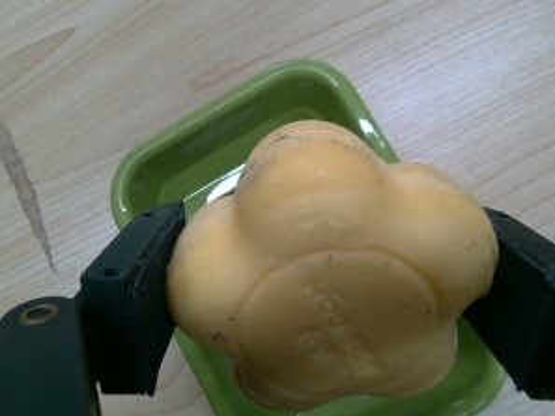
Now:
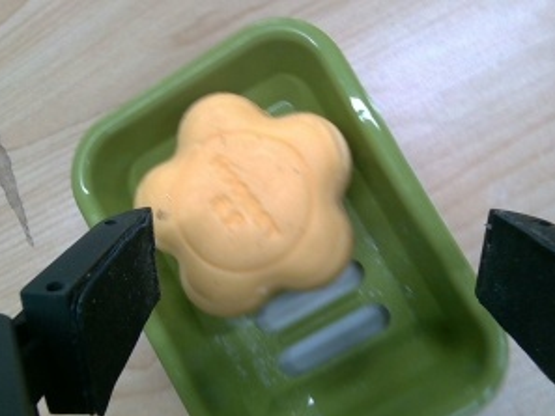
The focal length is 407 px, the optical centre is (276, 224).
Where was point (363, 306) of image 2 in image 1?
hidden
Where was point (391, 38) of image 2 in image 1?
[387, 83]
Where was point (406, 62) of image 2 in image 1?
[401, 104]
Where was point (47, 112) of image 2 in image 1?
[72, 148]
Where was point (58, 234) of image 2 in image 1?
[80, 261]
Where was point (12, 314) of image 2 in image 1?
hidden
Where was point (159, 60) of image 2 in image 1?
[178, 102]
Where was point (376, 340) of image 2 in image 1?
hidden
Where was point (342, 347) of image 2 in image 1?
hidden
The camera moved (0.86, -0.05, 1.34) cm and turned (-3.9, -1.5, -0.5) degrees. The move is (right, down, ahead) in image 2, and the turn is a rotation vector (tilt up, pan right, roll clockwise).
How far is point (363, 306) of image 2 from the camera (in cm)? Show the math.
In image 1: hidden, so can't triangulate
Depth by eye: about 14.1 cm
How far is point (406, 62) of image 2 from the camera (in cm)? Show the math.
In image 1: (401, 104)
Lens distortion: small
Corrected for the turn = (401, 104) rotated by (3.9, 1.5, 0.5) degrees = (417, 73)
Parallax in x = 417 - 406 = 11 px
Pixels from centre = 417 - 276 = 141 px
Depth = (focal length * move right - pixels from centre * move ahead) / parallax = (407 * 0.86 - 141 * 1.34) / 11 = (350.02 - 188.94) / 11 = 161.08 / 11 = 14.6 cm
